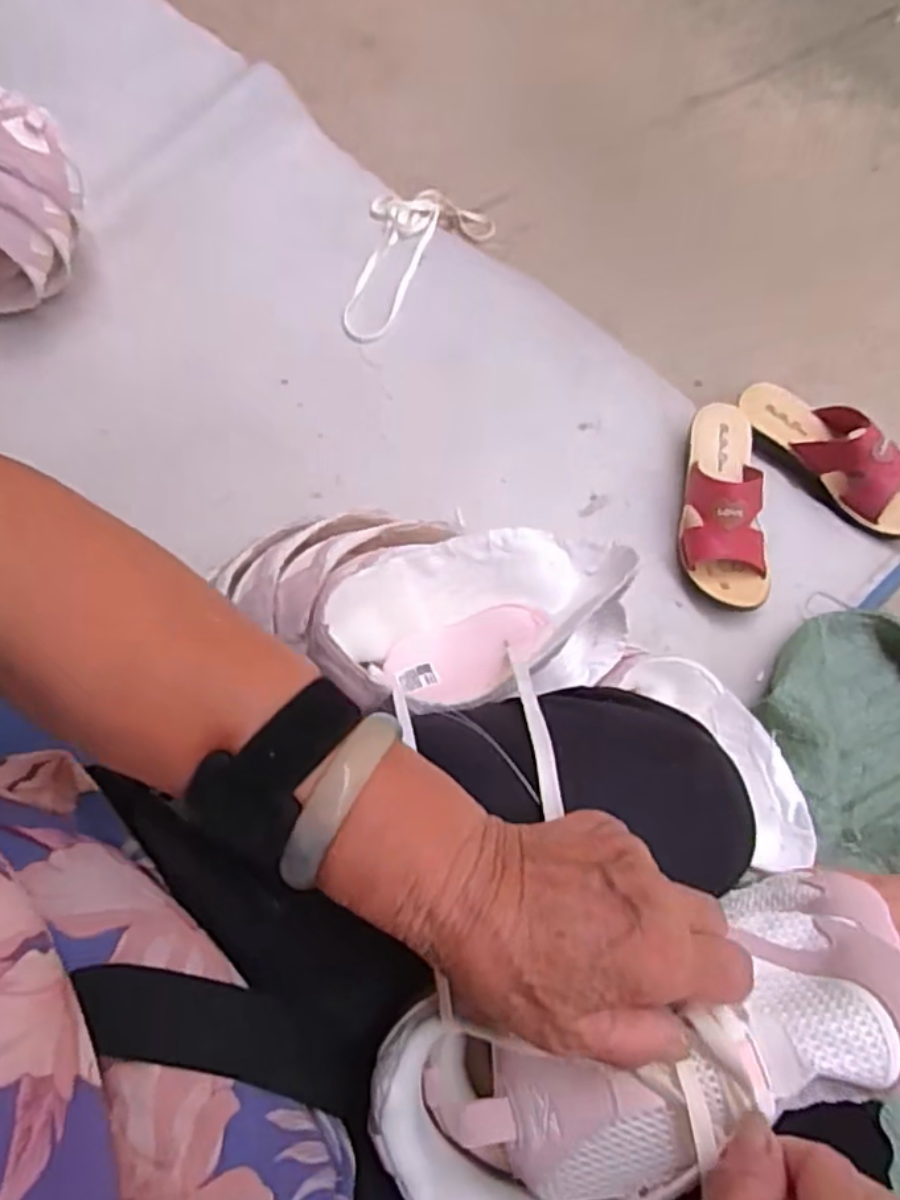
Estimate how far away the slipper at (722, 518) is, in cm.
80.6
